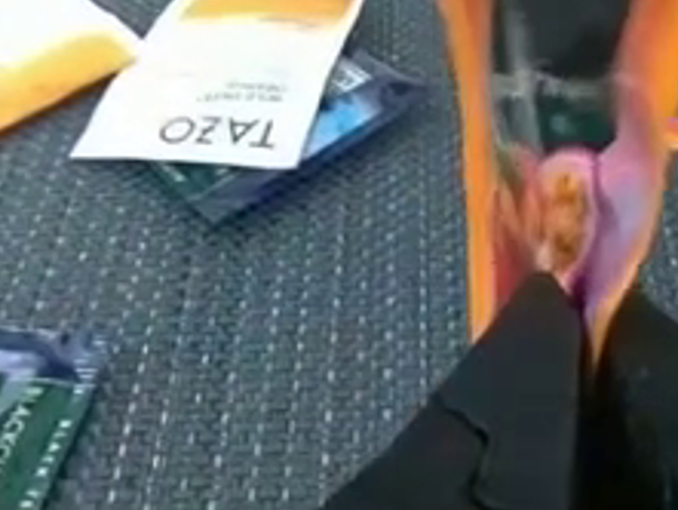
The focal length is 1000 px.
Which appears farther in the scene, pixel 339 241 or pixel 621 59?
pixel 339 241

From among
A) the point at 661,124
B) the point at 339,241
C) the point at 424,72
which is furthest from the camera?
the point at 424,72

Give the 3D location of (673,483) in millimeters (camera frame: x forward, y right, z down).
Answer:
(70, 24, 16)

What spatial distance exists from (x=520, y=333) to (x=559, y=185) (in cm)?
2.2

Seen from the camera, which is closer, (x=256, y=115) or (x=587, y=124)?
(x=587, y=124)

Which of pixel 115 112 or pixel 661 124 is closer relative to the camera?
pixel 661 124

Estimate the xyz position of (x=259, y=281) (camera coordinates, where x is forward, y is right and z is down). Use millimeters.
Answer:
(253, -19, 6)

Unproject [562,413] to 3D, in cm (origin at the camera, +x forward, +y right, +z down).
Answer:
(7.5, 1.7, 1.2)

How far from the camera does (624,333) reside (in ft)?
0.30

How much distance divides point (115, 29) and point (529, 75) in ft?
0.76

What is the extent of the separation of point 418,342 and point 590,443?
0.15 meters

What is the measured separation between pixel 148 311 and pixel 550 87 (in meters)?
0.16

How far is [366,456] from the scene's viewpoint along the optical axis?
218 mm

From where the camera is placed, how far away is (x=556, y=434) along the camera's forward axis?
71mm

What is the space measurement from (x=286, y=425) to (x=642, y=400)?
0.503 ft

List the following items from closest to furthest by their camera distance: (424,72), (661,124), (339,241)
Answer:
(661,124)
(339,241)
(424,72)

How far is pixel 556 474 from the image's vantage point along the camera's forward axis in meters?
0.07

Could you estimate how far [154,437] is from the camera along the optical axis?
225 mm

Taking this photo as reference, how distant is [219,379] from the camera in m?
0.23

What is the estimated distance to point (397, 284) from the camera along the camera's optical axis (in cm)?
24.9

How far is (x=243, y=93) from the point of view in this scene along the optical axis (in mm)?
287

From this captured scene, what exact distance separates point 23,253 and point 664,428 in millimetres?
218

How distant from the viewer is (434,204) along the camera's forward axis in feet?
0.87
